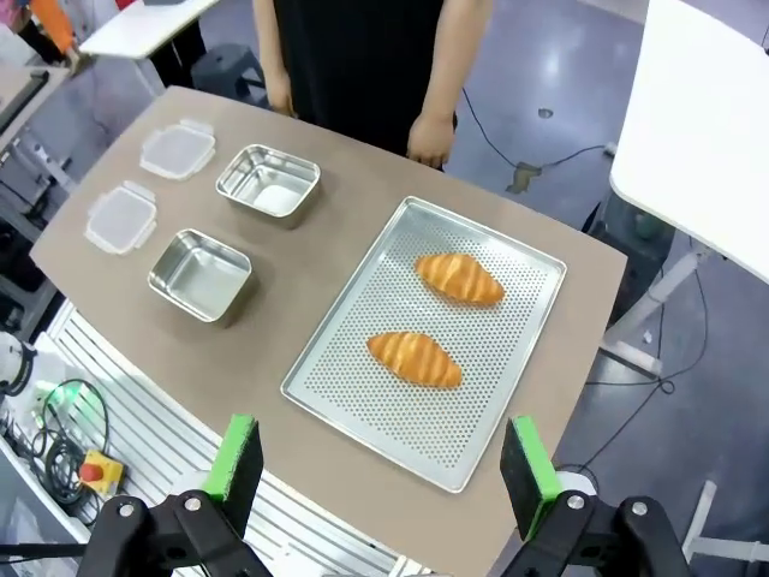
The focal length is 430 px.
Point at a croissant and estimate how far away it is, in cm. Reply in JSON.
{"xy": [412, 355], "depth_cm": 60.1}
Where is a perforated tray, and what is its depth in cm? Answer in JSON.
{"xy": [434, 432], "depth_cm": 60.0}
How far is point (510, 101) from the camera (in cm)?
206.7
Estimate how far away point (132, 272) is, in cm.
76.3
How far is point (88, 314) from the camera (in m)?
0.734
